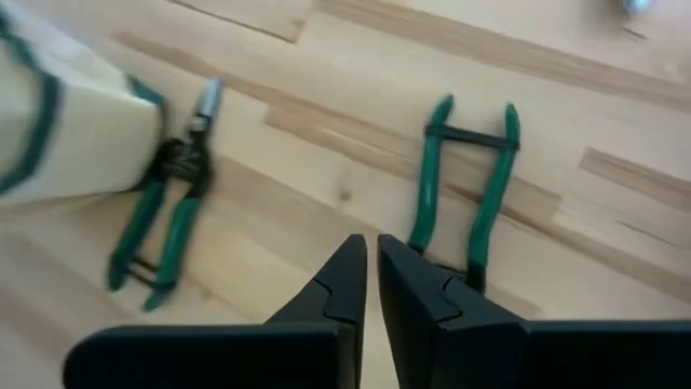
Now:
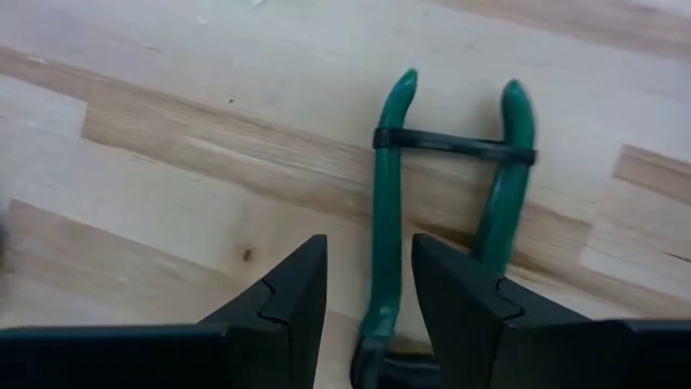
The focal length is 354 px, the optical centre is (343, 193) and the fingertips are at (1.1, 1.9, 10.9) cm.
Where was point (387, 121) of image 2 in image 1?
[431, 122]
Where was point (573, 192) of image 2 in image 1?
[550, 175]
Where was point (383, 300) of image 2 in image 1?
[421, 231]
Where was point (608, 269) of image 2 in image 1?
[573, 228]
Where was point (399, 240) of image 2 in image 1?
[436, 195]
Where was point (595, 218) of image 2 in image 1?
[564, 193]
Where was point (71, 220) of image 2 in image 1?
[250, 168]
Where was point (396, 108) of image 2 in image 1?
[438, 115]
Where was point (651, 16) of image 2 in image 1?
[608, 70]
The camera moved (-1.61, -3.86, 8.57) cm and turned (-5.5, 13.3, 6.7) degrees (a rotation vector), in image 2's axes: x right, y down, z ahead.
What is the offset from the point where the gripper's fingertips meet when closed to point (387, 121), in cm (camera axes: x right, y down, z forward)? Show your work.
Same point in image 1: (431, 122)
Lens distortion: small
Corrected for the turn = (431, 122) rotated by (5.5, -13.3, -6.7) degrees = (338, 83)
Shift in x = 338 − 387 = -49 px
Pixels from centre = 338 − 343 = -5 px
Depth = (focal length × move right − pixels from centre × move ahead) / shift = (354 × (-1.61) − (-5) × 8.57) / (-49) = (-569.94 − (-42.85)) / (-49) = -527.09 / (-49) = 10.8 cm
Right of the camera = (x − centre x) × depth / focal length = (387 − 343) × 10.8 / 354 = 1.3 cm
Down from the camera = (y − centre y) × depth / focal length = (121 − 193) × 10.8 / 354 = -2.2 cm
Offset = (right, down, depth) − fingertips = (1.3, -2.2, 10.8) − (1.1, 1.9, 10.9) = (0.2, -4.1, -0.1) cm
If I closed now, would that point be between the fingertips? no
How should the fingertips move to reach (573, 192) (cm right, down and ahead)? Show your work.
Same point in image 1: (550, 175)
Lens distortion: small
Corrected for the turn = (550, 175) rotated by (5.5, -13.3, -6.7) degrees = (448, 126)
Shift in x = 448 − 573 = -125 px
Pixels from centre = 448 − 343 = 105 px
Depth = (focal length × move right − pixels from centre × move ahead) / shift = (354 × (-1.61) − 105 × 8.57) / (-125) = (-569.94 − 899.85) / (-125) = -1469.79 / (-125) = 11.8 cm
Right of the camera = (x − centre x) × depth / focal length = (573 − 343) × 11.8 / 354 = 7.7 cm
Down from the camera = (y − centre y) × depth / focal length = (192 − 193) × 11.8 / 354 = 0.0 cm
Offset = (right, down, depth) − fingertips = (7.7, 0.0, 11.8) − (1.1, 1.9, 10.9) = (6.6, -1.9, 0.9) cm
If I closed now, would that point be between the fingertips? no
